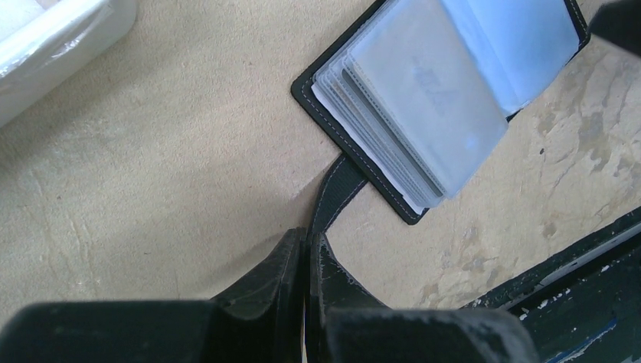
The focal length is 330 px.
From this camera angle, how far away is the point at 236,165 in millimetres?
151

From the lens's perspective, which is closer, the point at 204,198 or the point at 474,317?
the point at 474,317

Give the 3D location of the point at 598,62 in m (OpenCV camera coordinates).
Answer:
(0.183, -0.079, 0.212)

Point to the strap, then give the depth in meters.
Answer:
[336, 188], 0.169 meters

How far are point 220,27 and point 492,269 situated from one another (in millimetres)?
222

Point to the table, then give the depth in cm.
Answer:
[148, 165], 13.9 cm

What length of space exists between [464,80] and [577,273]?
0.207 metres

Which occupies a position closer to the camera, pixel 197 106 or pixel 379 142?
pixel 197 106

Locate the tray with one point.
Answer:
(57, 43)

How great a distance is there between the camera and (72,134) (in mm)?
127

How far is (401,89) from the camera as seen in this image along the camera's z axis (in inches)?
5.95

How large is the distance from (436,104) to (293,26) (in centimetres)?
7.7

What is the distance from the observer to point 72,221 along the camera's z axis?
134 mm

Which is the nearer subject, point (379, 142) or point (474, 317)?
point (474, 317)

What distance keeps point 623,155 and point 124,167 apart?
1.080 ft

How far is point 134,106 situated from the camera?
0.433 feet

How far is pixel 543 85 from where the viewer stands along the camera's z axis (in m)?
0.186

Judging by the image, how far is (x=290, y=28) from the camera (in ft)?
0.475

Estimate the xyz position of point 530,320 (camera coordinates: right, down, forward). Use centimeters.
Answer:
(16.2, 10.7, 24.8)

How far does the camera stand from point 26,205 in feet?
0.419
